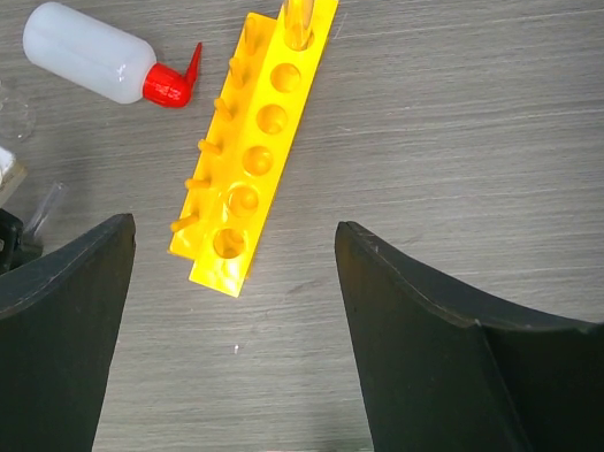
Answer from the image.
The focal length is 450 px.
To push the squeeze bottle at x=109, y=61 off the farther of the photo's left and right edges, which side of it do I poke, left or right?
(a) left
(b) right
Answer:
a
Which way should the camera turn, left or right, for the red nozzle to still be visible after whatever is at the centre of the current view has left the frame?
(a) left
(b) right
Answer:
a
Would at least one of these be false in the camera view: 'the squeeze bottle at x=109, y=61 is right of the gripper', 'the gripper is left of the squeeze bottle at x=109, y=61'?
(a) no
(b) yes
Answer:
b
